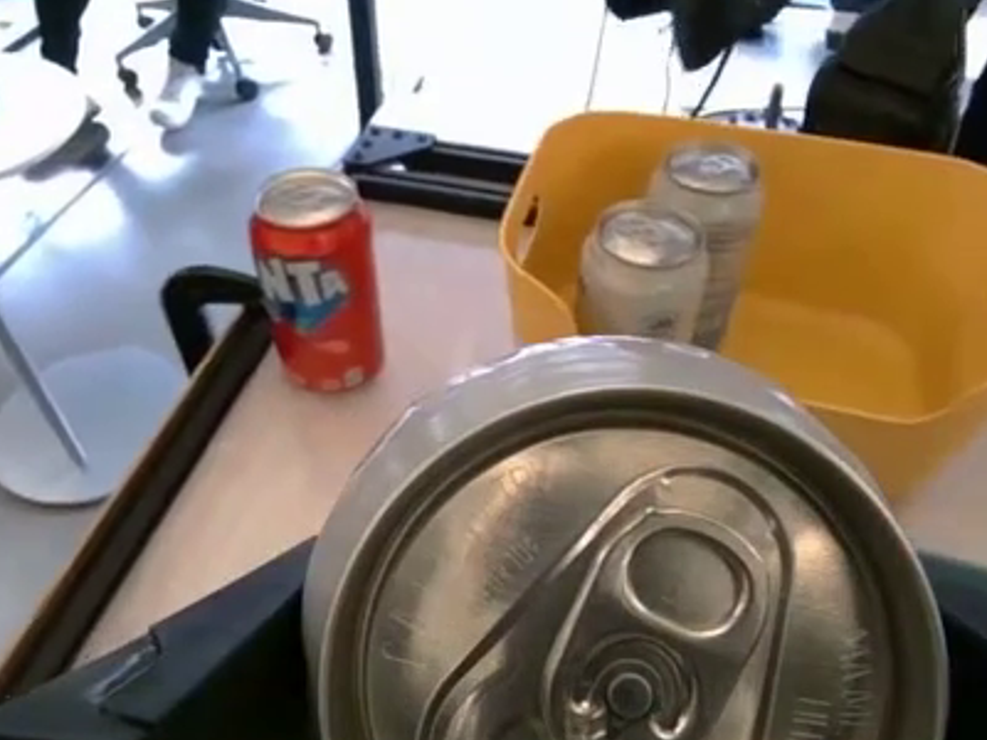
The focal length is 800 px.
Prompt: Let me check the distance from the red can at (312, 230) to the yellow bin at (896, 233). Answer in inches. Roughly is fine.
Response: 14 in

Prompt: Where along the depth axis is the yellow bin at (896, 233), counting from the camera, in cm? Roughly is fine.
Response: 50 cm

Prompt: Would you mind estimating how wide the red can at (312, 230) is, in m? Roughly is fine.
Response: 0.06 m

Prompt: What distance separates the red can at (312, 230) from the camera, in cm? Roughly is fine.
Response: 42 cm

